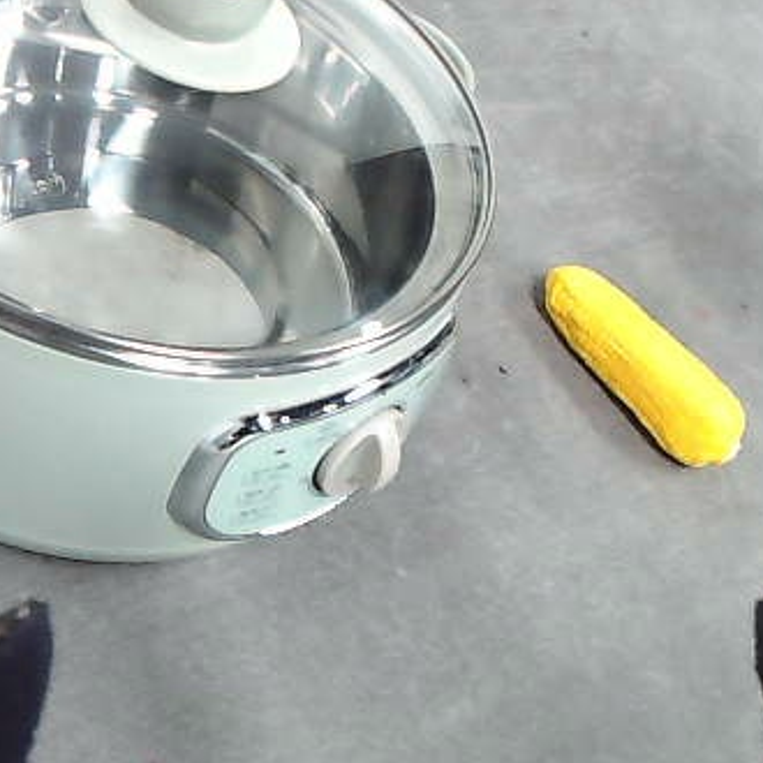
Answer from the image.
Prompt: Is the gripper's horizontal pixel coordinate larger or smaller than the lid's, when x is measured from the right edge of the camera image?
Response: Smaller.

Prompt: Always grabbing the leftmost remaining item in view, which of the yellow corn or the knob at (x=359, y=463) gets picked second?
Response: The yellow corn.

Prompt: If the camera moved only as far as the knob is away, would it still fall short of the yellow corn?
Response: Yes.

Prompt: From the camera's view, to catch the lid before it topples sideways into the yellow corn, put the support on its right or left side?
Response: Right.

Prompt: If you swept your gaze across the photo from one side edge to the other, which edge, right or left, should you start from to reach the pot at (x=123, y=186) as early as possible?
Response: Left.

